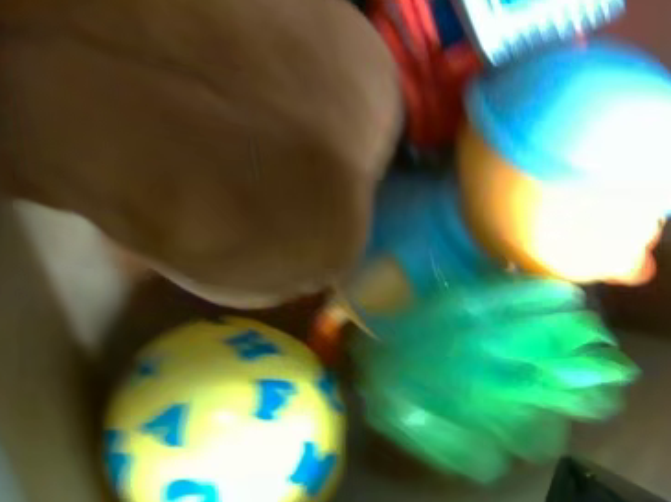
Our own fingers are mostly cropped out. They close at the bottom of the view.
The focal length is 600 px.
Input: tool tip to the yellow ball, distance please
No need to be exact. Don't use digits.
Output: Five centimetres
